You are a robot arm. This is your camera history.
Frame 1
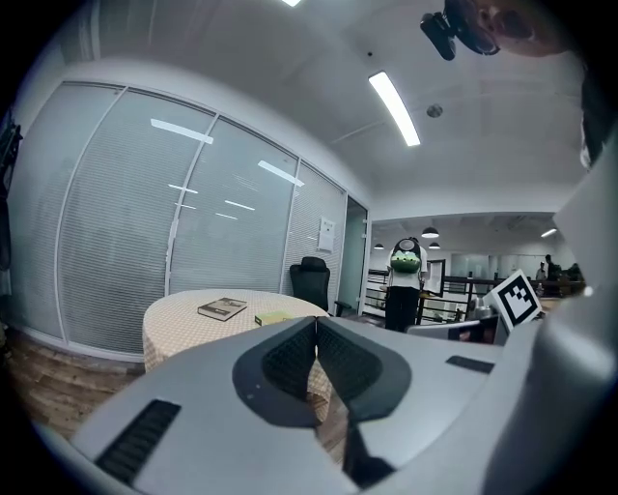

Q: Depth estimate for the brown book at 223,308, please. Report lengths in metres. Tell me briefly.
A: Estimated at 0.63 metres.
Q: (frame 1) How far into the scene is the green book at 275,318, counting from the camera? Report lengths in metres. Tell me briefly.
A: I'd say 0.64 metres.
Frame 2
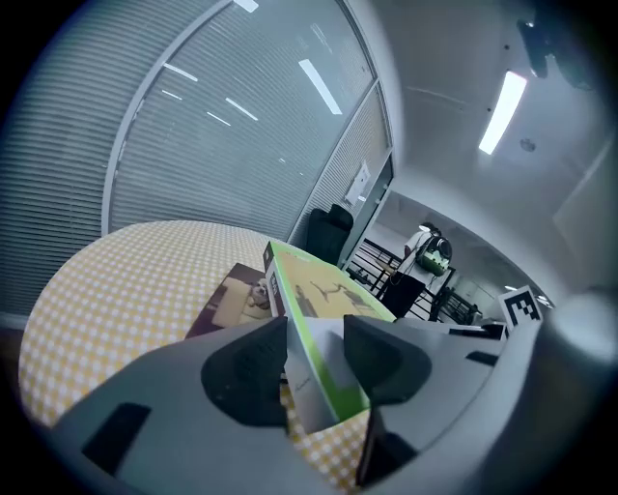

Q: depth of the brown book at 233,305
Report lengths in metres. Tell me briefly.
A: Its depth is about 0.22 metres.
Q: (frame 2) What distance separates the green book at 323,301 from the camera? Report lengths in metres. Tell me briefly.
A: The depth is 0.13 metres.
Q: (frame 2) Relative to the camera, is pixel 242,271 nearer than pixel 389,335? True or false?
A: False.
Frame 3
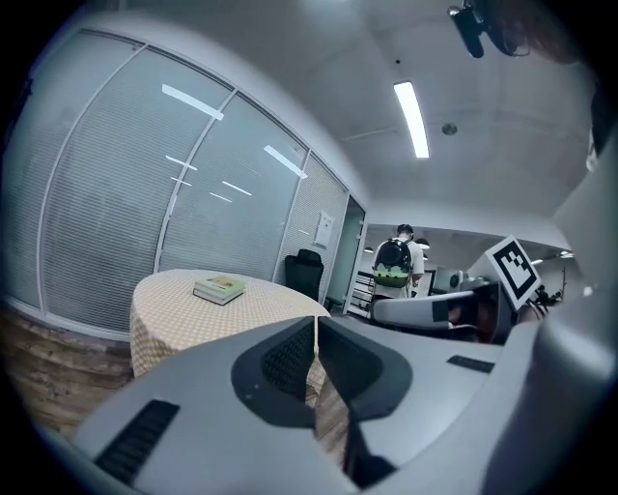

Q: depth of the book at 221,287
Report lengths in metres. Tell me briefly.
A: 0.59 metres.
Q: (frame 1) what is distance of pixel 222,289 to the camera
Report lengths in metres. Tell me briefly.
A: About 1.06 metres.
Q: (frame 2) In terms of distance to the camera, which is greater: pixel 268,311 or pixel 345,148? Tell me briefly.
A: Pixel 345,148 is the more distant one.
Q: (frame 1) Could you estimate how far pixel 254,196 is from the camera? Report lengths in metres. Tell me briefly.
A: Depth: 1.38 metres.
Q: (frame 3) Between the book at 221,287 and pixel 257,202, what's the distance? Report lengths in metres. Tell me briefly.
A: Somewhere around 0.97 metres.
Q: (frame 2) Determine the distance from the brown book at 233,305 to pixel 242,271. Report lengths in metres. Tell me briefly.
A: roughly 0.11 metres
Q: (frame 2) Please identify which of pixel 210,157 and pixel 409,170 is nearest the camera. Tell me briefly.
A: Pixel 210,157, it seems.
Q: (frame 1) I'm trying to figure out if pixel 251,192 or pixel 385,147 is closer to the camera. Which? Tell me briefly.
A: That would be pixel 251,192.
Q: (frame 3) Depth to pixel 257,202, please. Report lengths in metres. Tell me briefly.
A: Close to 1.33 metres.
